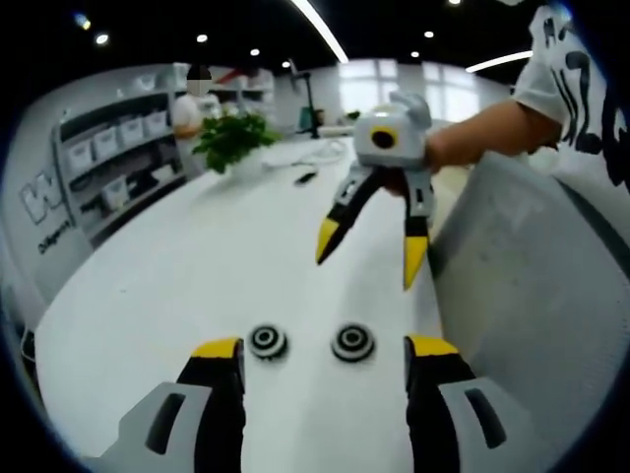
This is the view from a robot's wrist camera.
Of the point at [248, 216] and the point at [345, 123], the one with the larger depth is the point at [345, 123].
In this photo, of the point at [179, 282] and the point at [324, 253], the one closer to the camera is the point at [324, 253].
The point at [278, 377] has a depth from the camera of 178 mm.
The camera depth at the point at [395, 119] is 160 mm.
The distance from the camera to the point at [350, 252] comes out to 336 mm.
